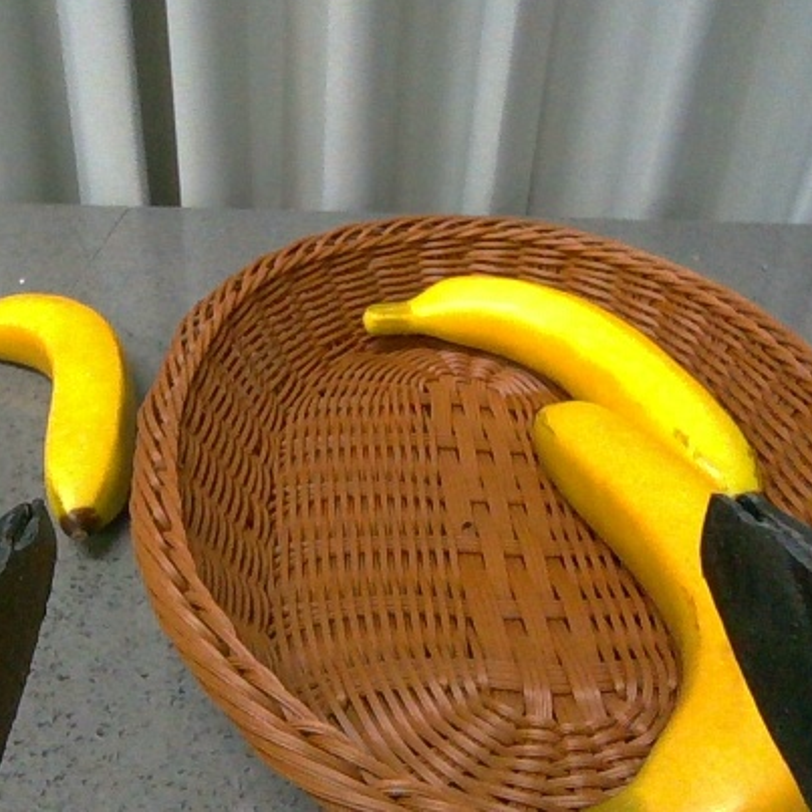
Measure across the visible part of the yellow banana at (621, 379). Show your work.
Actual size ≈ 15.8 cm
Opposite edges: (424, 292), (741, 433)
Size in pixels = √((741 − 424)² + (433 − 292)²) = 347 px
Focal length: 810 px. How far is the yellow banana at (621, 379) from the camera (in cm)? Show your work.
Depth = focal length × actual size / size in pixels = 810 × 15.8 / 347 = 36.9 cm
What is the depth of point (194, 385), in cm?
30.6
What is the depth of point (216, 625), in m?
0.20
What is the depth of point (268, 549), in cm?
29.7
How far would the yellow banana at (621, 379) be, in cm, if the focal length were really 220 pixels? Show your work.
Depth = focal length × actual size / size in pixels = 220 × 15.8 / 347 = 10.0 cm
